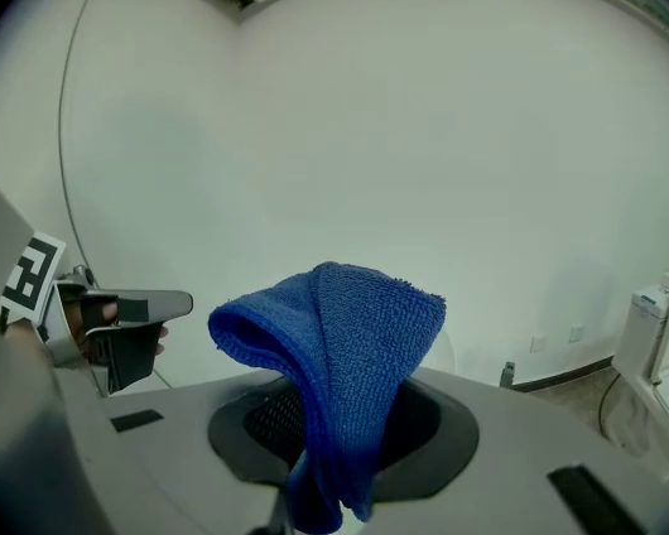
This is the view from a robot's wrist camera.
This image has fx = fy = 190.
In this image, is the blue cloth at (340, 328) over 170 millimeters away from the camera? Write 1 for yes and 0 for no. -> 0
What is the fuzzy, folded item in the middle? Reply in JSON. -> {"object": "cloth"}
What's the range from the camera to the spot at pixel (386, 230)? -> 706 millimeters.
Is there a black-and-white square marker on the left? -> Yes, there is a black-and-white square marker on the left.
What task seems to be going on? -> A gripper seems to be picking up or moving a cloth.
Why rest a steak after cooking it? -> Resting lets the juices settle, so less runs out when it is cut.
